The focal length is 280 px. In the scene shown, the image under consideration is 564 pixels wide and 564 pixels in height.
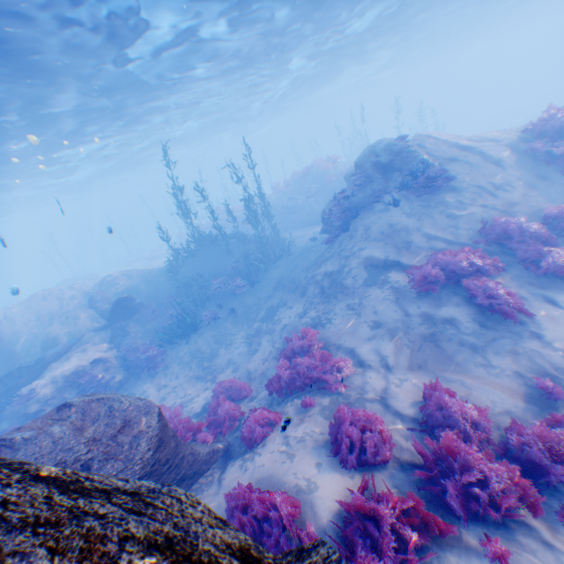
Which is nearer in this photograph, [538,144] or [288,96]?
[538,144]

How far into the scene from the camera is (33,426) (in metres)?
4.90

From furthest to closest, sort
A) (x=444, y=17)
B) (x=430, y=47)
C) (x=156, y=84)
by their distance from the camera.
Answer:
(x=430, y=47) → (x=444, y=17) → (x=156, y=84)

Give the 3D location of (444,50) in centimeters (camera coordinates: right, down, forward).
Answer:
(2695, -3835, 4675)

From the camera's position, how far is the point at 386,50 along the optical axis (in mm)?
32438

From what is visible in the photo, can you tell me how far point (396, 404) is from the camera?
623 centimetres

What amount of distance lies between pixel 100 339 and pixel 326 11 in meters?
23.6

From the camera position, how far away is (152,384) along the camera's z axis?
1334 centimetres

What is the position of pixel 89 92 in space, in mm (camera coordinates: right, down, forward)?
(-11085, -10933, 16234)

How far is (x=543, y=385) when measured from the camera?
5.63 metres

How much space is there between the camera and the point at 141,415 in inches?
219

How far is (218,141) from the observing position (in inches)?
1987

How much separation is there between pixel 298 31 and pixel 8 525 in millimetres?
25033

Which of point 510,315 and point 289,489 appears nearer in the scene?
point 289,489

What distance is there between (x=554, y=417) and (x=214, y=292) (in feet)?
49.3

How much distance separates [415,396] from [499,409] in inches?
60.4

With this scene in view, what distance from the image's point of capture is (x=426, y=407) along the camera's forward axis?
19.1 feet

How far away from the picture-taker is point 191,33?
14383 mm

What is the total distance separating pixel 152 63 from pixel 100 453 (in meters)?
19.1

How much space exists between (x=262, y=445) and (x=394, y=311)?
5.36 meters

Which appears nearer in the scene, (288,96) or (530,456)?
(530,456)

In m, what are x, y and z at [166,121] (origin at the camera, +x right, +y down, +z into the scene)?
(-11.12, -15.55, 27.27)

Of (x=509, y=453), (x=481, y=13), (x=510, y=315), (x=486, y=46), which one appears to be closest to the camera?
(x=509, y=453)
